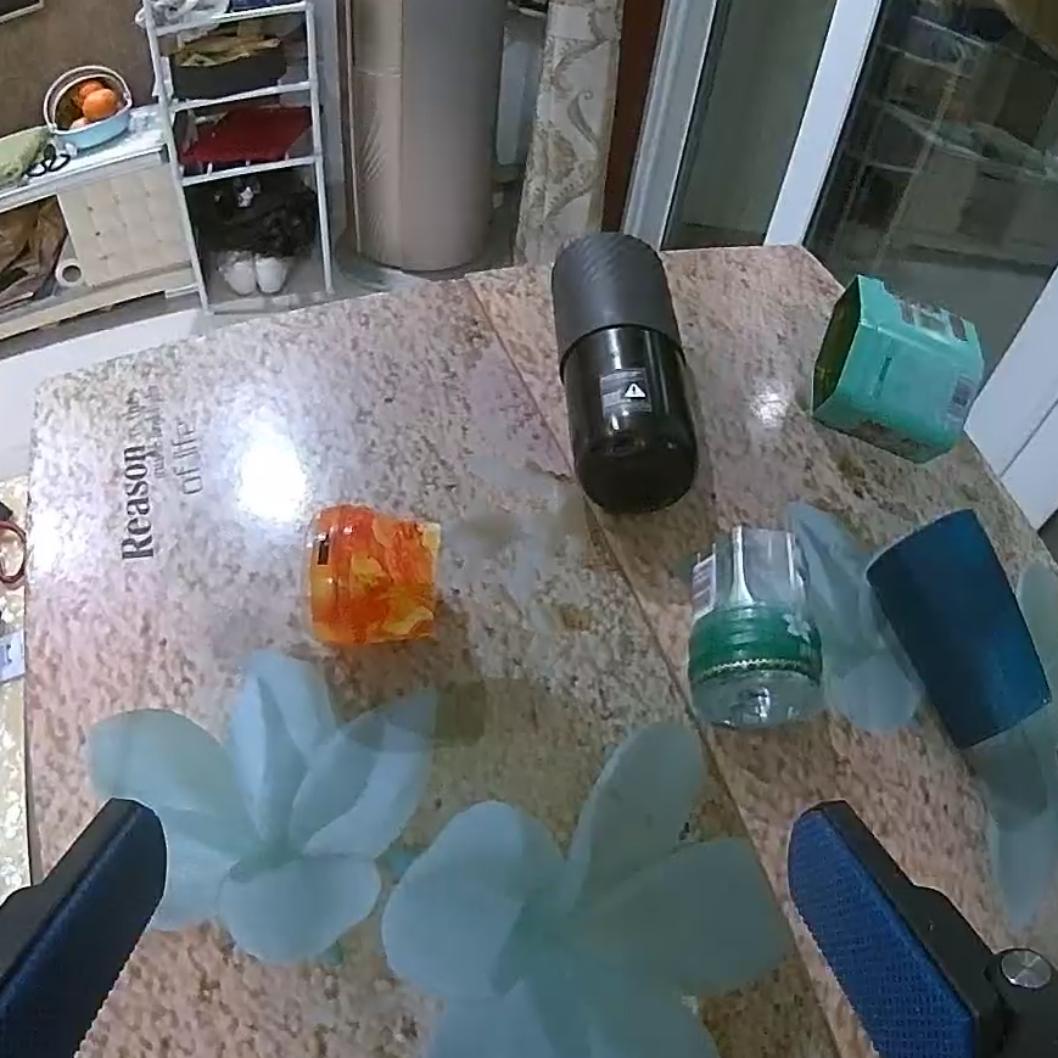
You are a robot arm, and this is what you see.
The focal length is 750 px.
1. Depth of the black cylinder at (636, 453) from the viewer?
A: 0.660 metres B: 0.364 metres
B: 0.364 metres
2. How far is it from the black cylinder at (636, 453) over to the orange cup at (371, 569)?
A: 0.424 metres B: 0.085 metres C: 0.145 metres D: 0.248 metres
C: 0.145 metres
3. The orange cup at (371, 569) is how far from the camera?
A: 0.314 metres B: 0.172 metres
A: 0.314 metres
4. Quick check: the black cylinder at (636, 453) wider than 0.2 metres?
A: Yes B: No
B: No
